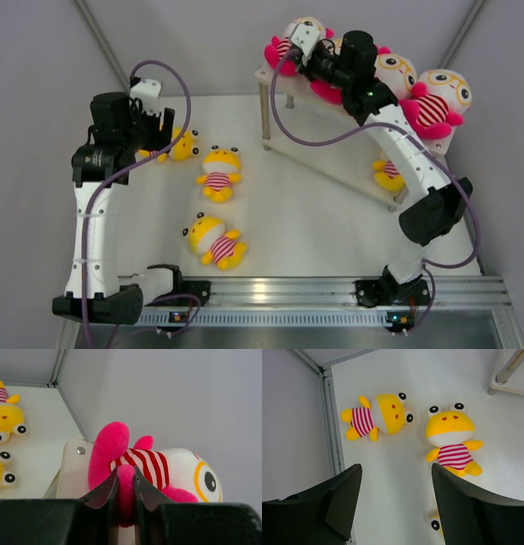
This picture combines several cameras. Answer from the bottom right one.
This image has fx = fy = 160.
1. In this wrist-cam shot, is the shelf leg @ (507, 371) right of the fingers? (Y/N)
Y
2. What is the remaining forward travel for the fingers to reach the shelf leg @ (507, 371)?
Approx. 278 mm
